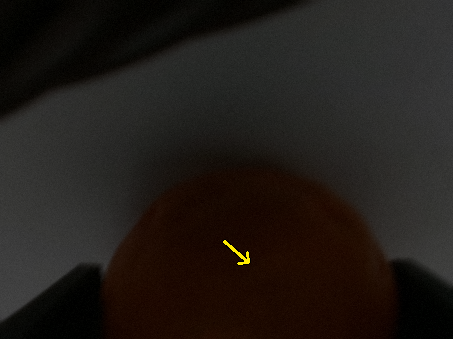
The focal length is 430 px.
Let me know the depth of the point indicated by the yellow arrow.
3.5 inches
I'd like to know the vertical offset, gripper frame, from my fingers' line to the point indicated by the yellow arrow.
0.9 inches up
